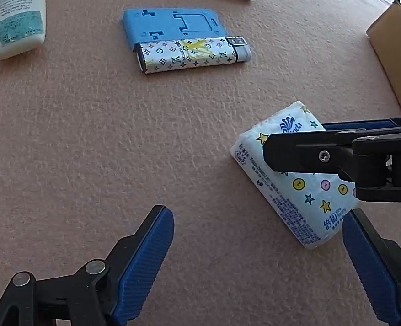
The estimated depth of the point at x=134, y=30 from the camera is 7 inches.
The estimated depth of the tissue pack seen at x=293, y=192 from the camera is 6 inches.
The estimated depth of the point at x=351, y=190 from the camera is 6 inches.
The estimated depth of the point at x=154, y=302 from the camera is 5 inches.
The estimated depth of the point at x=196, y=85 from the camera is 7 inches.
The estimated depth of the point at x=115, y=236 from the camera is 5 inches.
